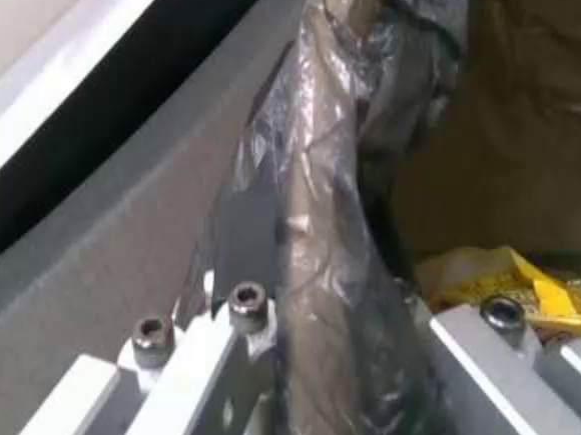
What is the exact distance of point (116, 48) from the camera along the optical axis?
35.3 centimetres

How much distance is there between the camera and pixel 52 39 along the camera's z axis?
0.315m

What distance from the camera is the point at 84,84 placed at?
13.85 inches

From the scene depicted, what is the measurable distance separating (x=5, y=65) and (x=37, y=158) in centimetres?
7.3

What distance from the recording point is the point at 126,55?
36.5 centimetres

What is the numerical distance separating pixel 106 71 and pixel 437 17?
11.63 inches

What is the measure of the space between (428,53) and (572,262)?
178 mm

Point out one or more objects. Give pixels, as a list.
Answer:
- yellow wrapper (564, 292)

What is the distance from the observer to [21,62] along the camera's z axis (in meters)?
0.307

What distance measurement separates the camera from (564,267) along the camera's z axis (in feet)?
0.884

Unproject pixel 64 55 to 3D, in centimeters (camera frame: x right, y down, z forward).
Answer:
(-15.8, -8.5, 32.7)

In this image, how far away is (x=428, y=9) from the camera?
0.129 m

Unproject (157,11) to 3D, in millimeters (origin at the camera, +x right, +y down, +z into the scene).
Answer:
(-102, -119, 362)

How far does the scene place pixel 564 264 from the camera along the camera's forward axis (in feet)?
0.883
